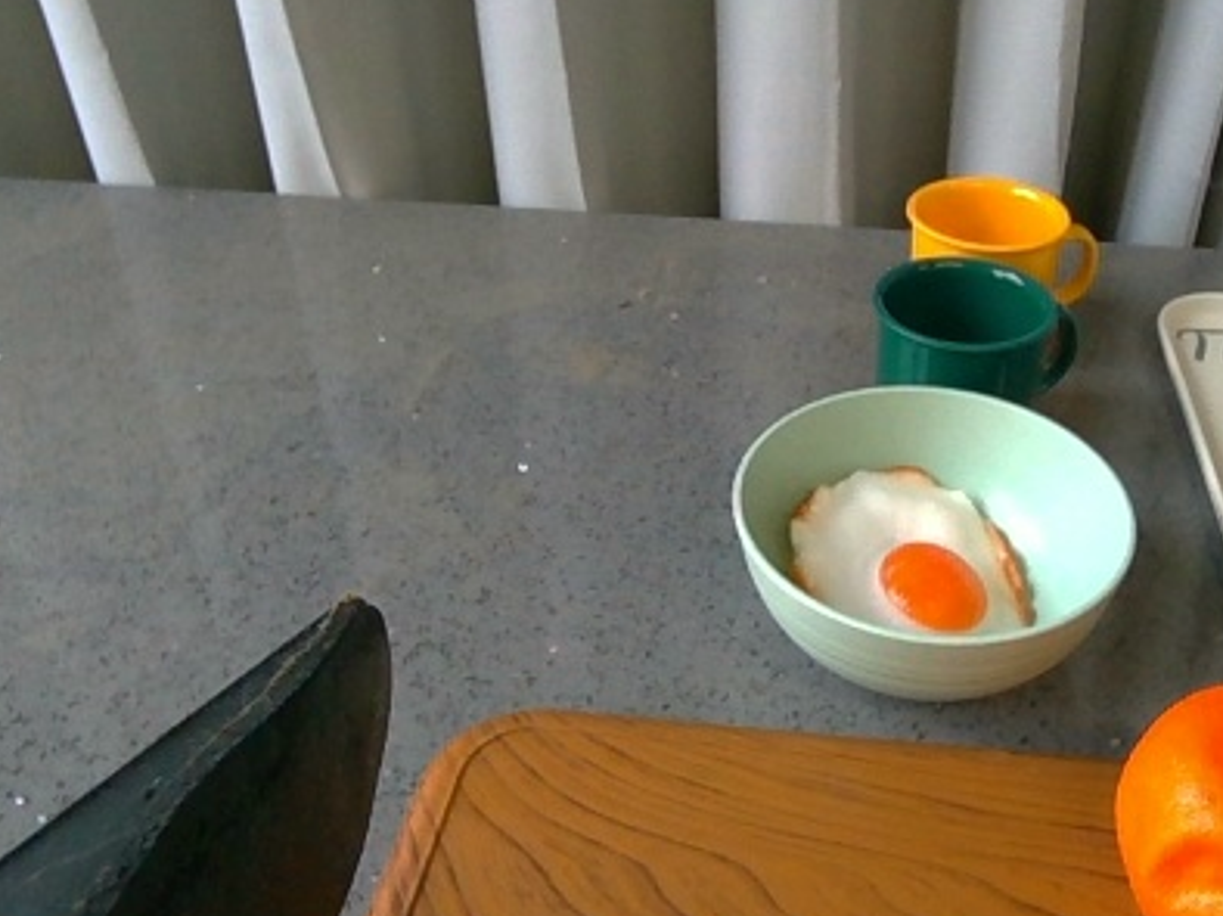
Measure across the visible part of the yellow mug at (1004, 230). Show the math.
True size ≈ 9.7 cm
Edge pixels: (911, 201), (1098, 260)
Size in pixels = √((1098 - 911)² + (260 - 201)²) = 196 px
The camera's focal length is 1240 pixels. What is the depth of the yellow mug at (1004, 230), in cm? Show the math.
Depth = focal length × true size / size in pixels = 1240 × 9.7 / 196 = 61.4 cm
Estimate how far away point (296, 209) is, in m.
0.725
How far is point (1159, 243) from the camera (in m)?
0.707
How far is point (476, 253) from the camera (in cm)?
67.7
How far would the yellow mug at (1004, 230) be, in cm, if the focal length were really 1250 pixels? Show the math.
Depth = focal length × true size / size in pixels = 1250 × 9.7 / 196 = 61.9 cm
